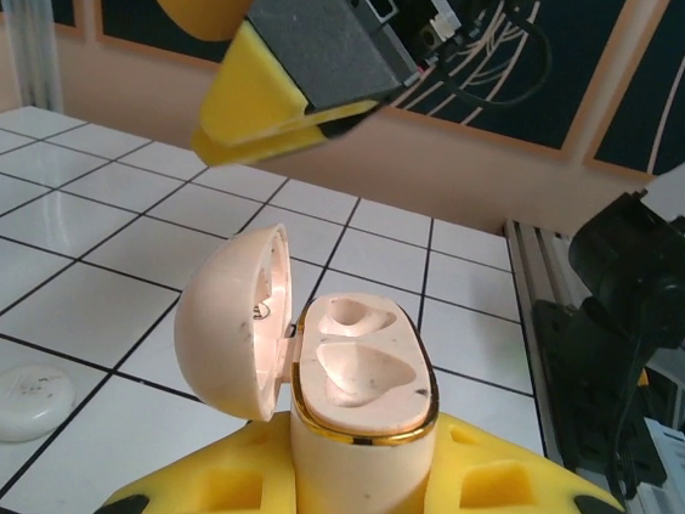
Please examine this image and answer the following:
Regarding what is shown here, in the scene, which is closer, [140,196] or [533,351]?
[533,351]

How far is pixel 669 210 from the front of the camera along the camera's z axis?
32.0cm

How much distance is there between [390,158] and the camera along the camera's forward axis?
0.682m

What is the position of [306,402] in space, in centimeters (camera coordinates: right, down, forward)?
(-0.5, 2.0, 6.6)

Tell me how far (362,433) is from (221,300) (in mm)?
27

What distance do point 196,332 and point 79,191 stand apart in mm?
522

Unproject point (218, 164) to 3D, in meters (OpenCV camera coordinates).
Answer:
(-0.058, -0.043, 0.226)

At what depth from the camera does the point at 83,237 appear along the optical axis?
44.3 centimetres

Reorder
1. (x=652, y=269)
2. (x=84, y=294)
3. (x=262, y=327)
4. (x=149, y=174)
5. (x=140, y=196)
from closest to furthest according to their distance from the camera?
(x=262, y=327)
(x=652, y=269)
(x=84, y=294)
(x=140, y=196)
(x=149, y=174)

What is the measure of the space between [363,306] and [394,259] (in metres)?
0.436

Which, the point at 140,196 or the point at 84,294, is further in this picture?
the point at 140,196

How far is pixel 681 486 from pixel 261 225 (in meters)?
0.429

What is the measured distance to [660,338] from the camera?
32.9cm

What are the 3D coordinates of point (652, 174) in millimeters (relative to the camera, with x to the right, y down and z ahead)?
(402, -107, 618)

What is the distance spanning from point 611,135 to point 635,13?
5.39 inches

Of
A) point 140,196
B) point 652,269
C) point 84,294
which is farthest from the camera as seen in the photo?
point 140,196

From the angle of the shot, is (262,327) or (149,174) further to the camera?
(149,174)

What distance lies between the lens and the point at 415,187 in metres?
0.693

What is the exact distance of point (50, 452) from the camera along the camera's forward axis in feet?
0.860

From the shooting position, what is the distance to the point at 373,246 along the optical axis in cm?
54.0

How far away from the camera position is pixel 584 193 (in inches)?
25.51

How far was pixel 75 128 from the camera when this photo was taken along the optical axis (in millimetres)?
656

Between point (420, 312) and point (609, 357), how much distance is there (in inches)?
6.21
